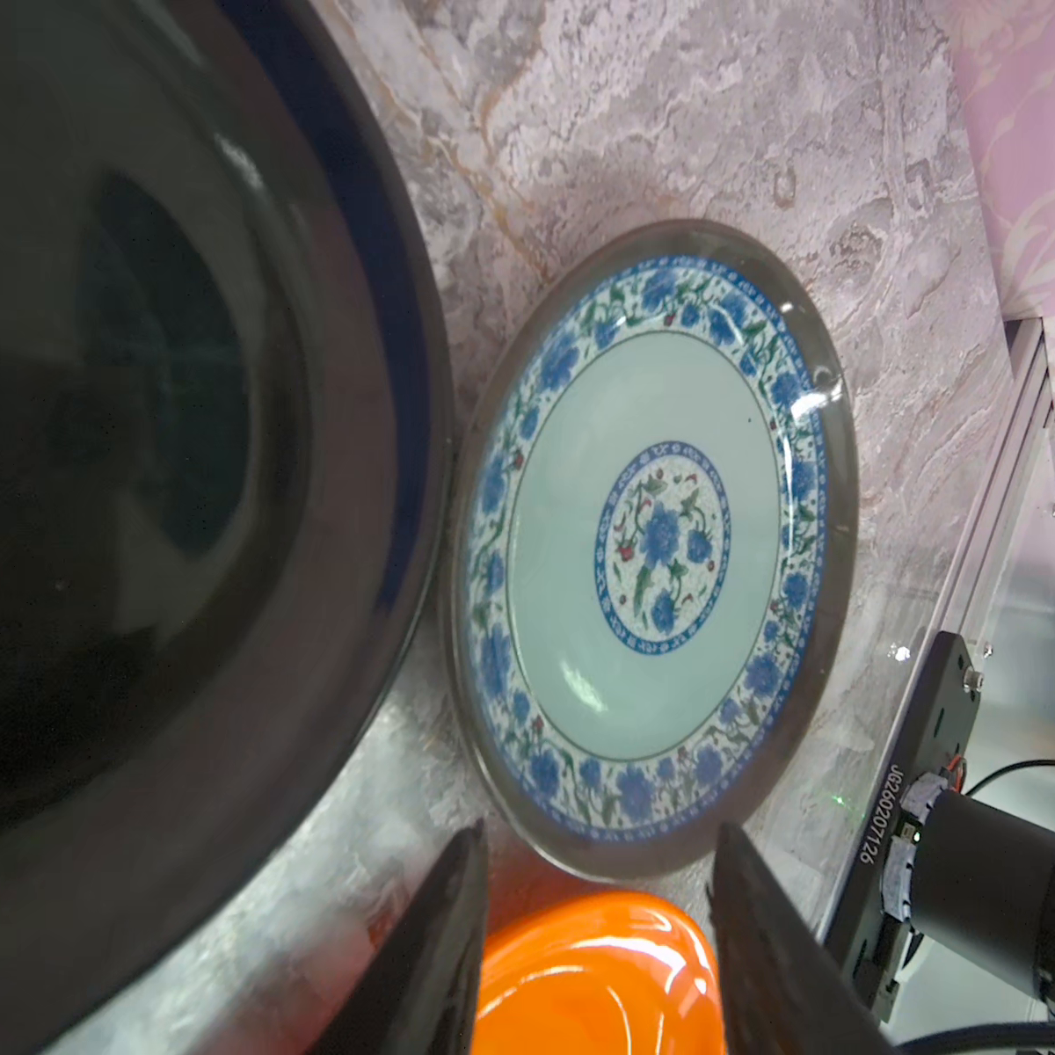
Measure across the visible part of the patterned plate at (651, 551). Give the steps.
Actual size ≈ 14.2 cm
Opposite edges: (626, 875), (677, 223)
Size in the image = √((677 - 626)² + (875 - 223)²) = 654 px
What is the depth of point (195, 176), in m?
0.081
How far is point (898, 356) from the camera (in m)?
0.254
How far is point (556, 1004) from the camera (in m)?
0.140
